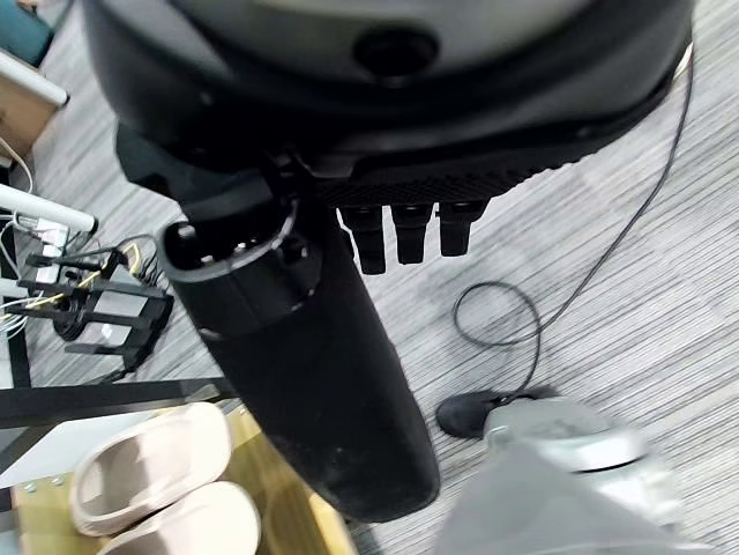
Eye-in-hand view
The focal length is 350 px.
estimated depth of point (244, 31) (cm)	4.1
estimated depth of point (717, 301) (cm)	47.8
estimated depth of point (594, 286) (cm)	54.0
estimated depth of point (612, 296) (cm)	52.7
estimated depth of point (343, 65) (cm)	4.4
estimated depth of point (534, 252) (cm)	58.3
